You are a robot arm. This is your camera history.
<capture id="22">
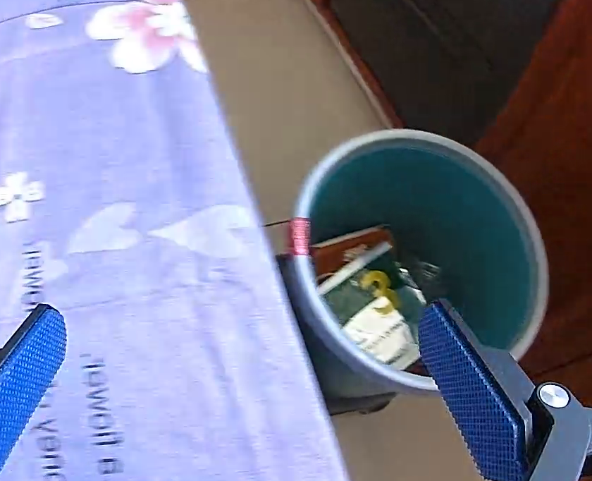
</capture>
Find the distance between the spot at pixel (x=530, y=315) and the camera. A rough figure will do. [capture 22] 33 centimetres
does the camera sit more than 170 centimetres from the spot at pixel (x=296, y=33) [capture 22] no
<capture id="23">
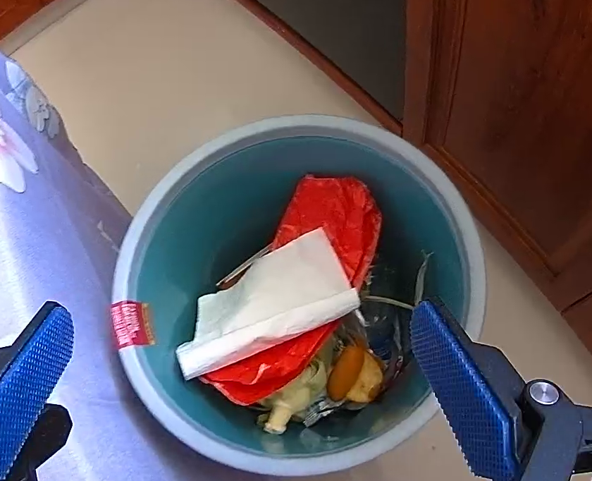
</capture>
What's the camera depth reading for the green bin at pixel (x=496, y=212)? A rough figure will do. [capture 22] 39 centimetres
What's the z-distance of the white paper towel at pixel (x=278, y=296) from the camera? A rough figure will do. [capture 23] 33 centimetres
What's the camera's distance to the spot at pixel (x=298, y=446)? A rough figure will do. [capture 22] 21 centimetres
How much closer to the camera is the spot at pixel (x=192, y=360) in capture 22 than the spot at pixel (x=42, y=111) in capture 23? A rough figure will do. 27 centimetres
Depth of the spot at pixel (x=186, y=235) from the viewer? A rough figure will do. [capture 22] 25 centimetres
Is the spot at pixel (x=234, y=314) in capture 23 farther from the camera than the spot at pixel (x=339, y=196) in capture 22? no
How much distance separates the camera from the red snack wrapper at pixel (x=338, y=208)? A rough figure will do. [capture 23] 33 centimetres
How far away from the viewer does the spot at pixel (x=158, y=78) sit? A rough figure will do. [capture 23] 95 centimetres
